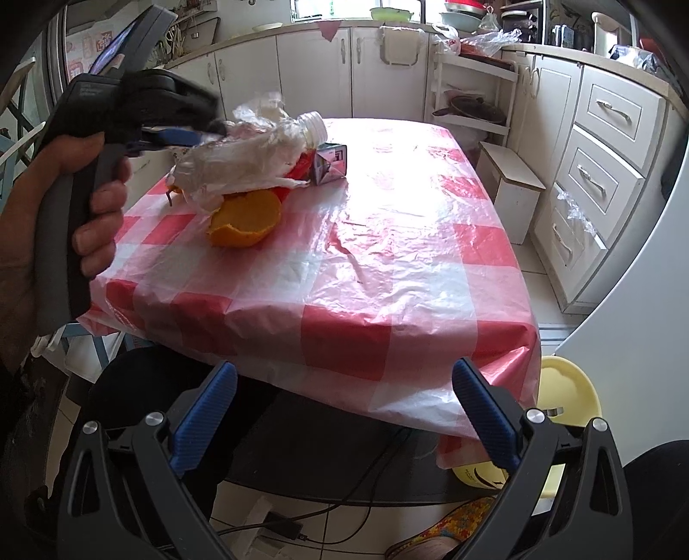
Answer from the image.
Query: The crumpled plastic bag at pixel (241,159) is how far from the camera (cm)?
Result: 20 cm
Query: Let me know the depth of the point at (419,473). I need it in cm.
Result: 43 cm
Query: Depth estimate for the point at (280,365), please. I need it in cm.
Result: 18 cm
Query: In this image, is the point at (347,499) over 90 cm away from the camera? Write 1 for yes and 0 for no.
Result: 0
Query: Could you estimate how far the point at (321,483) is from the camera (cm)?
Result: 42 cm
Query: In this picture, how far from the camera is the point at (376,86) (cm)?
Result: 102 cm
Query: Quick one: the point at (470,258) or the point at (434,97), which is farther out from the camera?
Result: the point at (434,97)
